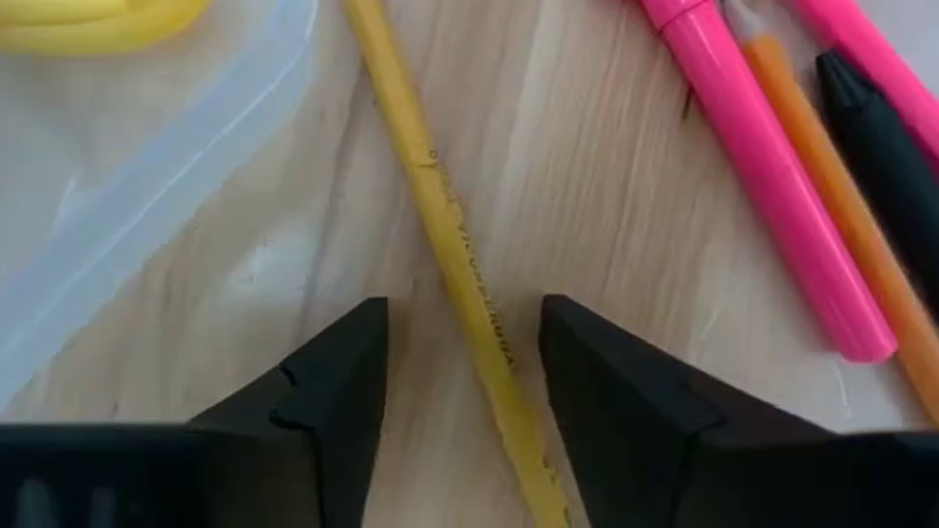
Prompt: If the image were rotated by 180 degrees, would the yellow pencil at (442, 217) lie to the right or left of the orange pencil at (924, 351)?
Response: Right

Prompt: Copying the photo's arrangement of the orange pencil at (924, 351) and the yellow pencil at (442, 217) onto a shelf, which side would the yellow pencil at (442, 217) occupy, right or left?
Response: Left

